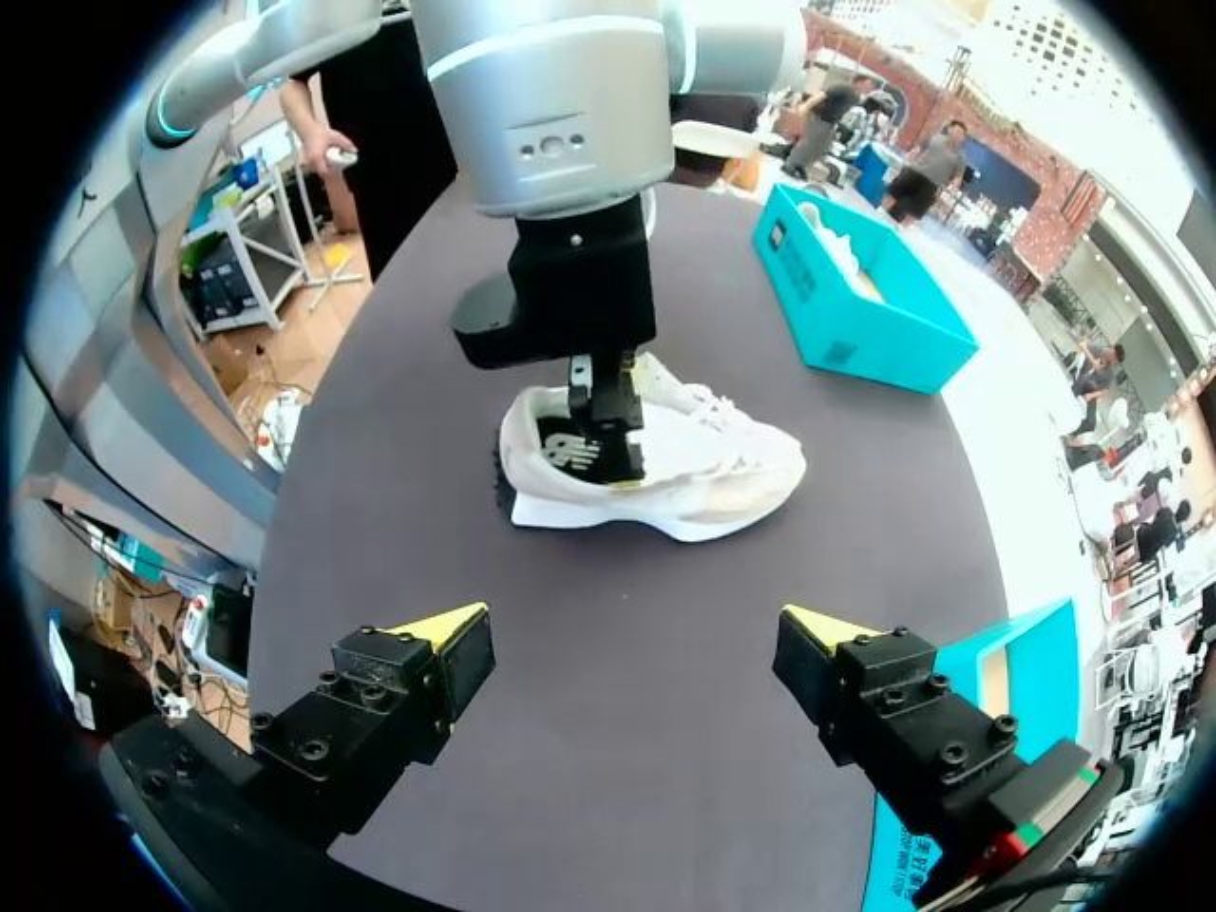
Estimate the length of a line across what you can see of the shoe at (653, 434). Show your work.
True size ≈ 13.0 cm
Edges: (645, 522), (661, 365)
Size in pixels = sqrt((661 - 645)^2 + (522 - 365)^2) = 158 px
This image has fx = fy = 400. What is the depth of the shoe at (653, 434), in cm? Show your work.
Depth = focal length * true size / size in pixels = 400 * 13.0 / 158 = 32.9 cm
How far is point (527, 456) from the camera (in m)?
0.278
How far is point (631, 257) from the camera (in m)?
0.161
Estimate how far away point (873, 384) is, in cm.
53.7
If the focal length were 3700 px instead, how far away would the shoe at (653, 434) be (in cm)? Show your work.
Depth = focal length * true size / size in pixels = 3700 * 13.0 / 158 = 304.4 cm
